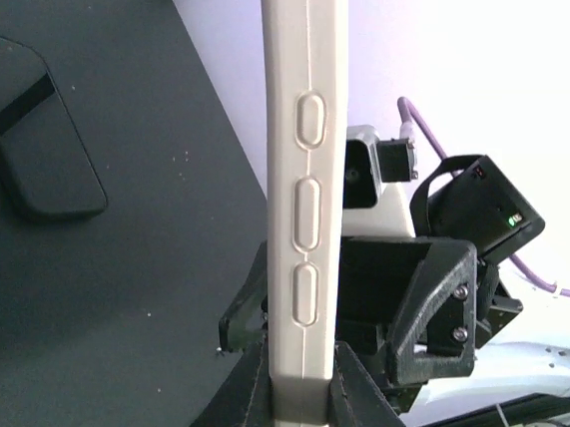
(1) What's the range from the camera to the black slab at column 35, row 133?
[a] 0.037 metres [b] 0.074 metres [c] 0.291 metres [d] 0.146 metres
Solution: [c] 0.291 metres
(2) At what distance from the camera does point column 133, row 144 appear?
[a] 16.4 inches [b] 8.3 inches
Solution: [a] 16.4 inches
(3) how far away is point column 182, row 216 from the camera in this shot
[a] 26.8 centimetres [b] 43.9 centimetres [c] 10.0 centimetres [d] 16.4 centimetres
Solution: [b] 43.9 centimetres
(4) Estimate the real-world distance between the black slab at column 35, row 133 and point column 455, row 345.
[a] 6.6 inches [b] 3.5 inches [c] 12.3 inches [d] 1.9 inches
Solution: [c] 12.3 inches
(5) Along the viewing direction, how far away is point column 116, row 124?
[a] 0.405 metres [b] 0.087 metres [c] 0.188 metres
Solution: [a] 0.405 metres
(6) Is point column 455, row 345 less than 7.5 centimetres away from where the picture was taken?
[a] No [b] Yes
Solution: [a] No
